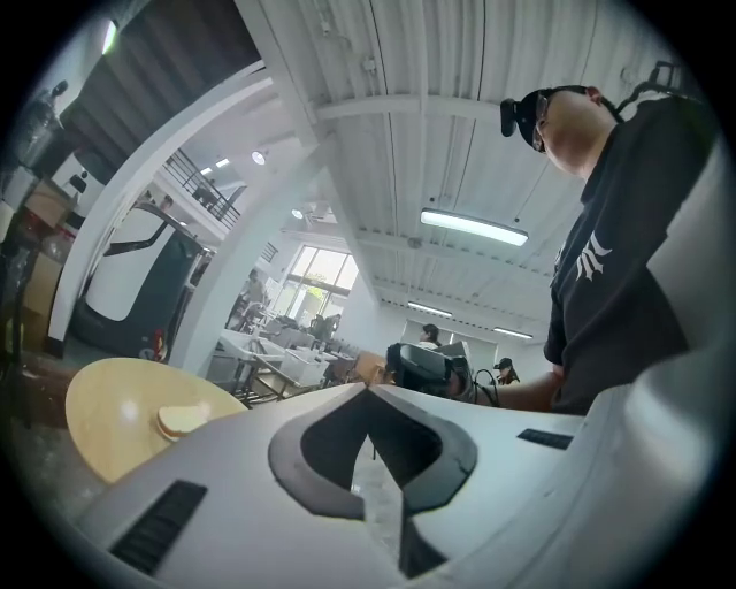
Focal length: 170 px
**Question:** Which is farther out, the surface at (x=367, y=228) or the surface at (x=324, y=307)?
**Answer:** The surface at (x=324, y=307)

**Question:** I need to know: is the surface at (x=385, y=306) nearer the camera than the surface at (x=395, y=254) is? Yes or no?
**Answer:** No

**Question:** which one is more distant the surface at (x=332, y=143) or the surface at (x=407, y=208)
**Answer:** The surface at (x=407, y=208)

**Question:** What is the depth value of the surface at (x=404, y=167) (metres)? No need to be exact.
**Answer:** Around 1.5 m

